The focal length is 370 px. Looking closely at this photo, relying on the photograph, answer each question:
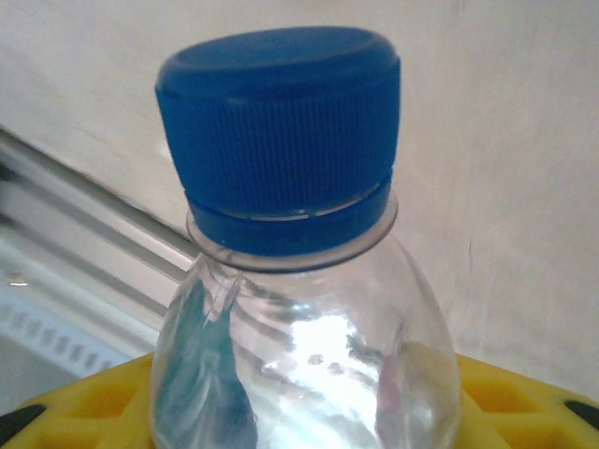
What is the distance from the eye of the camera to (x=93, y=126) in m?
0.19

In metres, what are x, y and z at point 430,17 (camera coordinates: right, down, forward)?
(0.058, -0.090, 0.156)

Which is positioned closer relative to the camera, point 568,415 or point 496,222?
point 568,415

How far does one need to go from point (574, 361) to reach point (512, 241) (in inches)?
3.29

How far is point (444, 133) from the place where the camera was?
0.17 meters

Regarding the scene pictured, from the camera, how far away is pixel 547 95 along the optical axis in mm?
161

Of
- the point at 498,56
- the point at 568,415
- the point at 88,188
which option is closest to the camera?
the point at 568,415

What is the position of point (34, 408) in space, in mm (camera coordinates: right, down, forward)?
(-45, 31, 62)

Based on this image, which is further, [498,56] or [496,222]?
[496,222]

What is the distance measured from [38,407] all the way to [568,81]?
0.691 ft

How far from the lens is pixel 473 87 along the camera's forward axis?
6.43 inches

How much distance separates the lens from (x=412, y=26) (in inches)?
6.23

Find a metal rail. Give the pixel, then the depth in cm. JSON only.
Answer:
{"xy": [85, 243], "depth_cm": 21.5}

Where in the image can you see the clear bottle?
[299, 366]

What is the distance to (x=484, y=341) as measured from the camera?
206 mm

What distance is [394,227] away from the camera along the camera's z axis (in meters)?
0.19

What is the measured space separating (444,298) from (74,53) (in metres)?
0.23

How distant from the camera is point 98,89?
0.606 feet

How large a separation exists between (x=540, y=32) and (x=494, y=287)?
0.12 meters
